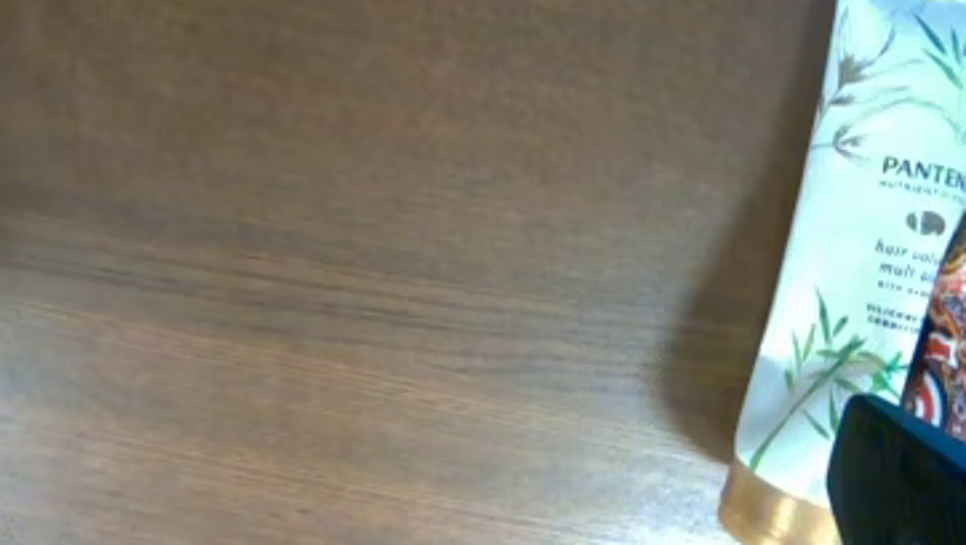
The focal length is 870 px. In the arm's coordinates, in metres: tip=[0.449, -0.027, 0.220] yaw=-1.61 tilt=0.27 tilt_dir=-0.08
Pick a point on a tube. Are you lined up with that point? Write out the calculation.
Tube: pixel (932, 44)
Spot straight below the gripper: (403, 117)
Offset right in the image ~ 0.183 m
Offset up in the image ~ 0.030 m
Image right, in the arm's axes = (cos(yaw), sin(yaw)) = (cos(-1.61), sin(-1.61)) = (-0.039, -0.999)
Image up, in the arm's axes = (-sin(yaw), cos(yaw)) = (0.999, -0.039)
Move = offset right * image right + offset up * image up = 0.183 * (-0.039, -0.999) + 0.030 * (0.999, -0.039) = (0.023, -0.184) m
Goal = tip + move = (0.449, -0.027) + (0.023, -0.184) = (0.472, -0.211) m
Distance to move = sqrt(0.023**2 + (-0.184)**2) = 0.185 m
Lined up (within 0.02 m)? 0.185 >= 0.02, so no
